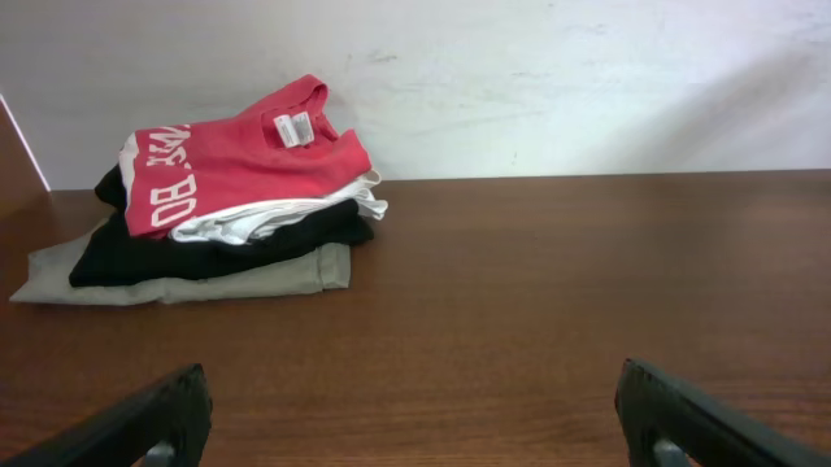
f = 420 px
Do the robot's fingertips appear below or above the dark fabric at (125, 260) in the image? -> below
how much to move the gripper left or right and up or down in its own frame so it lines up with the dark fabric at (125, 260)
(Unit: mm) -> left by 260 millimeters, then down by 112 millimeters
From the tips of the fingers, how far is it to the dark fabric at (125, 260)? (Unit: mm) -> 379 millimeters
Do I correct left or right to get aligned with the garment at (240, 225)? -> left
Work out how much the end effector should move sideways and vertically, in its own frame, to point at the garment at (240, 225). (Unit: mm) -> left by 164 millimeters, then down by 92 millimeters
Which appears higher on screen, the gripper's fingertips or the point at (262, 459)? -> the gripper's fingertips
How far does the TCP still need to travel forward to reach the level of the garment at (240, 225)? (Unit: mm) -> 284 millimeters
